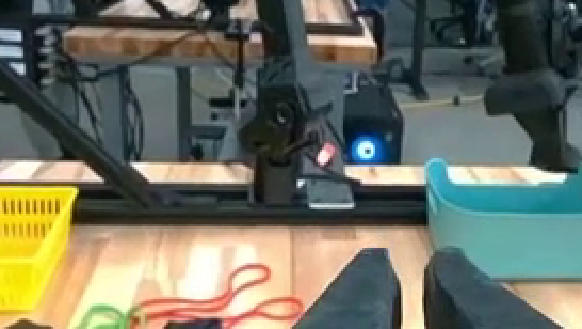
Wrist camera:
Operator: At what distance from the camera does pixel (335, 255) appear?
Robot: 63.3 centimetres or so.
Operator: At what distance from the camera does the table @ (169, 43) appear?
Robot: 99.9 centimetres or so.
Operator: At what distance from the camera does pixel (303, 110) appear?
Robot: 68.6 centimetres or so.
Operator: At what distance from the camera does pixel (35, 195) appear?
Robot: 62.6 centimetres or so.
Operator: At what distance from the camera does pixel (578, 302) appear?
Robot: 56.3 centimetres or so.
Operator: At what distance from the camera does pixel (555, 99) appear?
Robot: 55.1 centimetres or so.
